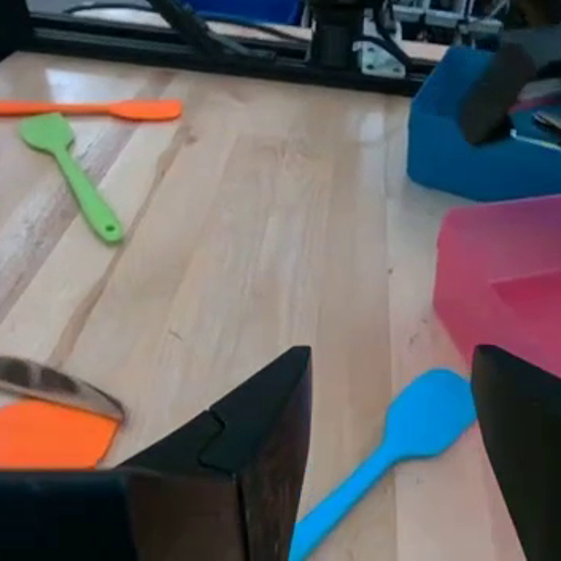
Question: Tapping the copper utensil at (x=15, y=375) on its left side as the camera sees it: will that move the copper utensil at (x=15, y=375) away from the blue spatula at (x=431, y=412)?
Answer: no

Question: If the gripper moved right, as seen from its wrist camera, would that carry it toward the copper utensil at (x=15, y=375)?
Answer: no

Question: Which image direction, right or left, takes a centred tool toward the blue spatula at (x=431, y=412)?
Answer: right

